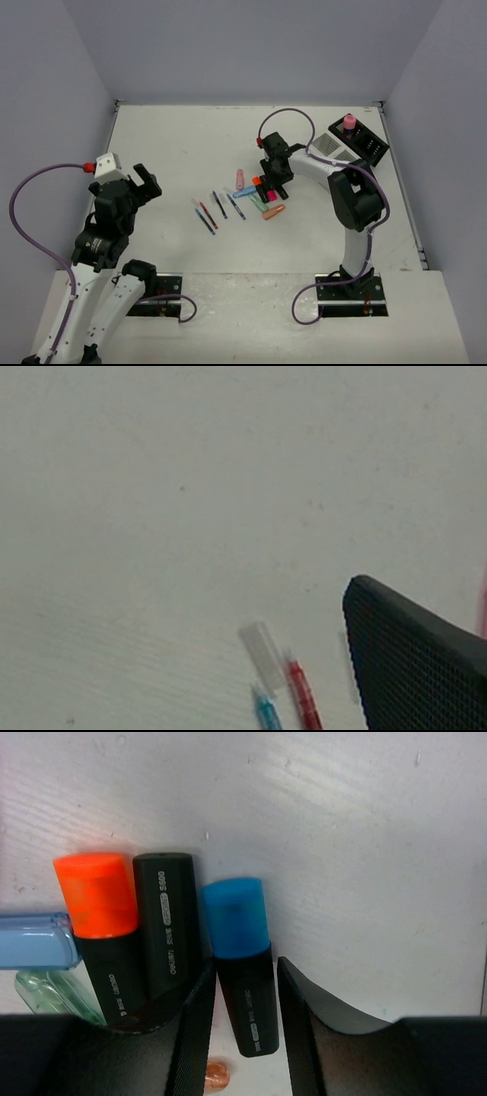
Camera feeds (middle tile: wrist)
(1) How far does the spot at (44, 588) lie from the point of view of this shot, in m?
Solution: 0.371 metres.
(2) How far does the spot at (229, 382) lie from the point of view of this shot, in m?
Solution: 0.451 metres.
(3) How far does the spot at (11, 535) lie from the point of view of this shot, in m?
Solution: 0.373 metres.
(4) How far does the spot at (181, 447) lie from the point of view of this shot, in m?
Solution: 0.425 metres.
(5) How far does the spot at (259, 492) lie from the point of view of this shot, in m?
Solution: 0.436 metres.
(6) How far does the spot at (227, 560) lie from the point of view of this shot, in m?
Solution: 0.415 metres.
